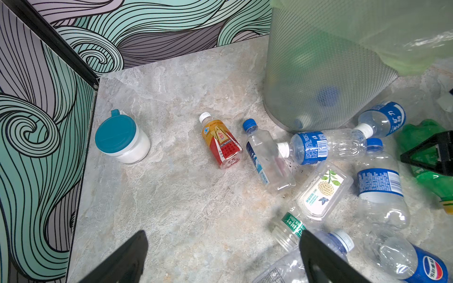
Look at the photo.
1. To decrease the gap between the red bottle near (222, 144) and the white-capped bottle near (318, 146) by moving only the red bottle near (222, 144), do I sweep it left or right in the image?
right
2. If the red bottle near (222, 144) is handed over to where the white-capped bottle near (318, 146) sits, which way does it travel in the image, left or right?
right
